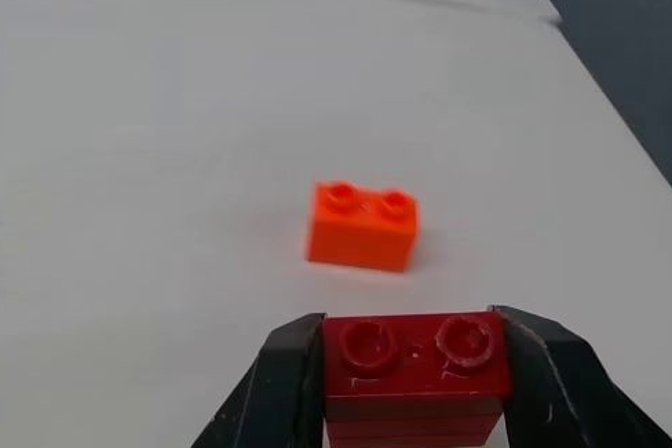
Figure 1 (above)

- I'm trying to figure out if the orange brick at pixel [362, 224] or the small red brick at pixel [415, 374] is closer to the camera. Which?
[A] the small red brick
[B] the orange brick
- [A] the small red brick
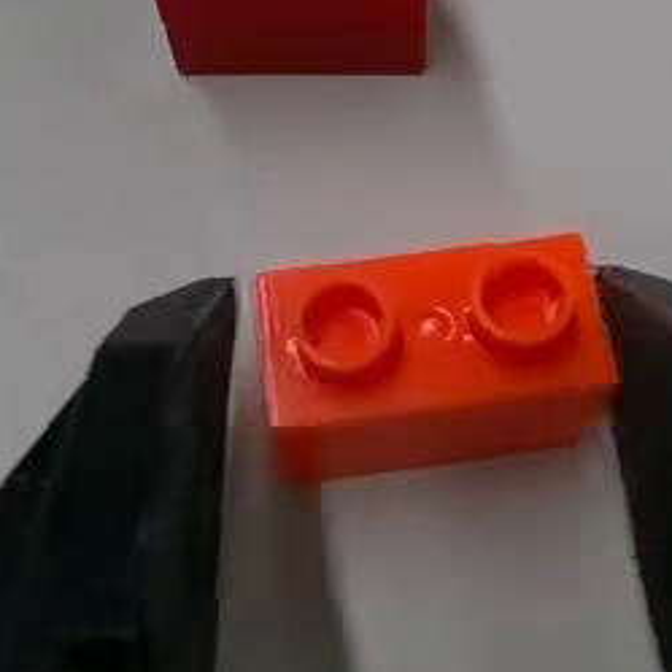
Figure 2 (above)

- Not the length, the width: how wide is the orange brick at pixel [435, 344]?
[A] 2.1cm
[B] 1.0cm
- [A] 2.1cm
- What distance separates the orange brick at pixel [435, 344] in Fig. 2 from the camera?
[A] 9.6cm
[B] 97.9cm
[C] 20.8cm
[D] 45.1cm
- [A] 9.6cm
